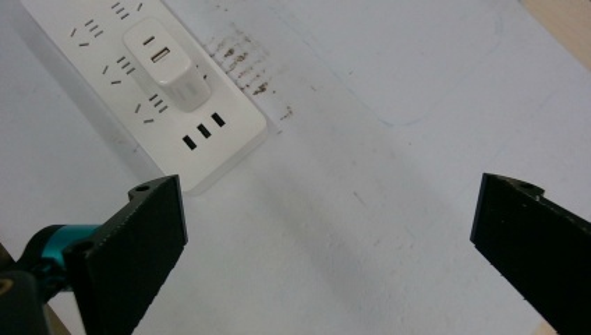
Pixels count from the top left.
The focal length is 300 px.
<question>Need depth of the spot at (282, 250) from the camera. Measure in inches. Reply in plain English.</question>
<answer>The camera's distance to the spot at (282, 250) comes out to 9.7in.</answer>
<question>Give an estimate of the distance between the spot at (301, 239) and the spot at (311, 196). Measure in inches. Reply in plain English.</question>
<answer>The segment joining the spot at (301, 239) and the spot at (311, 196) has a length of 1.4in.</answer>
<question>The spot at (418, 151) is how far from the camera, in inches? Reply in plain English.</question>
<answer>Looking through the camera, the spot at (418, 151) is about 10.7in away.</answer>
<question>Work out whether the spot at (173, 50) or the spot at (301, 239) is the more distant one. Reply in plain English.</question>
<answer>Comparing the spot at (301, 239) and the spot at (173, 50), the more distant object is the spot at (301, 239).</answer>
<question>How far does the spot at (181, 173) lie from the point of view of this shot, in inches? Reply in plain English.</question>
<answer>By my estimate, the spot at (181, 173) is 8.9in from the camera.</answer>
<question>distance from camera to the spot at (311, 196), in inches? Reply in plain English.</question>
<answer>The spot at (311, 196) is at a depth of 10.1in.</answer>
